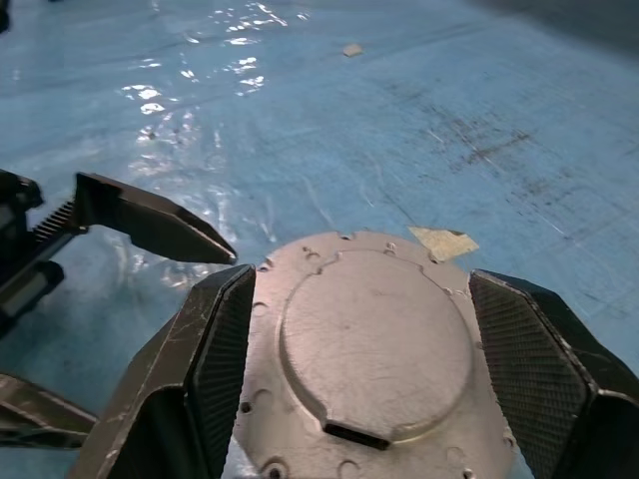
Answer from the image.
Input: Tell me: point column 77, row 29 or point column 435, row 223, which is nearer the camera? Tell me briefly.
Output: That would be point column 435, row 223.
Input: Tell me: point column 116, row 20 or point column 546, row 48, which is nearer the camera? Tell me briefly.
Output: That would be point column 546, row 48.
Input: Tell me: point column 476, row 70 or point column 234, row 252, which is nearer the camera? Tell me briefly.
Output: That would be point column 234, row 252.
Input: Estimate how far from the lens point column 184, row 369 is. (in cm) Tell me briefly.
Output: I'd say 6.4 cm.
